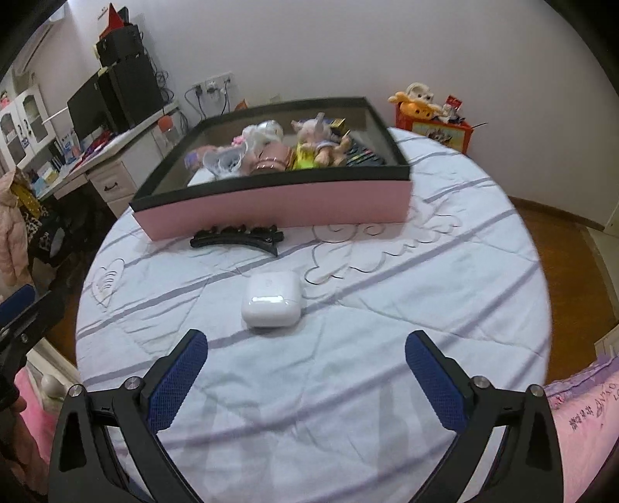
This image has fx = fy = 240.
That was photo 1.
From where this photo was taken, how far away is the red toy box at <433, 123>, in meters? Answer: About 0.735 metres
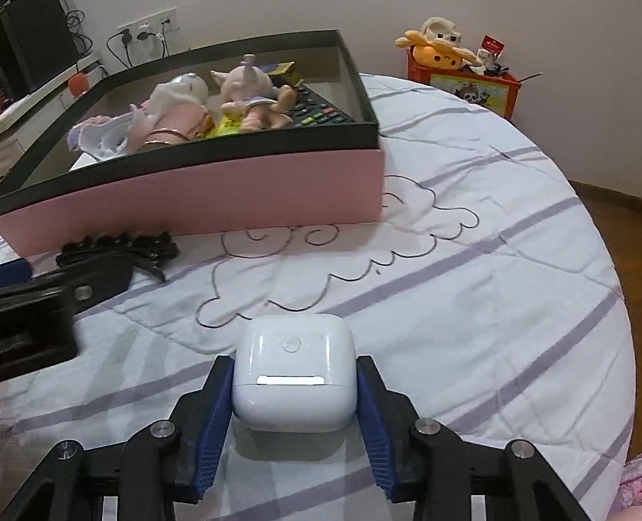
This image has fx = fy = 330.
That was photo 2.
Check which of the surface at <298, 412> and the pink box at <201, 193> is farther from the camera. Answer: The pink box at <201, 193>
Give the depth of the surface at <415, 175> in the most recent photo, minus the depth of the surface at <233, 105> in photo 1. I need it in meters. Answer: -0.779 metres
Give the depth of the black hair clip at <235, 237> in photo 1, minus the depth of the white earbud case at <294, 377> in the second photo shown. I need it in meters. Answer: 0.111 metres
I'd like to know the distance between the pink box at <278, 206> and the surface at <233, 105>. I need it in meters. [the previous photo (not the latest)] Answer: About 1.152 metres
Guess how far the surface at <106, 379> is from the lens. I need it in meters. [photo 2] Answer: About 0.127 metres
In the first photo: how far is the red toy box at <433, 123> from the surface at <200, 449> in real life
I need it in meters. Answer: About 1.102 metres
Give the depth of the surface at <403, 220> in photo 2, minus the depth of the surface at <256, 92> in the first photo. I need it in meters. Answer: -0.749 metres
